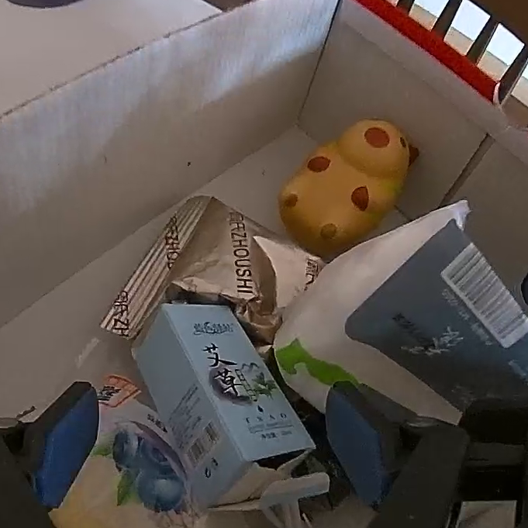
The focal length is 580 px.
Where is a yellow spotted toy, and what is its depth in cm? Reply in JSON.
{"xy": [346, 188], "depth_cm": 26.2}
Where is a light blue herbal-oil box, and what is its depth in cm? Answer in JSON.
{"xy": [219, 398], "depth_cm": 18.3}
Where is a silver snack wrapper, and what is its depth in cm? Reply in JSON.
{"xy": [235, 258], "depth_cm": 23.3}
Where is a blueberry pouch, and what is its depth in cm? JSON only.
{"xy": [134, 474], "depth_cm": 18.1}
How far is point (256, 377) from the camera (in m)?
0.20
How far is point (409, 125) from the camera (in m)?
0.28
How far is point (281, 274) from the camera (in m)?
0.24
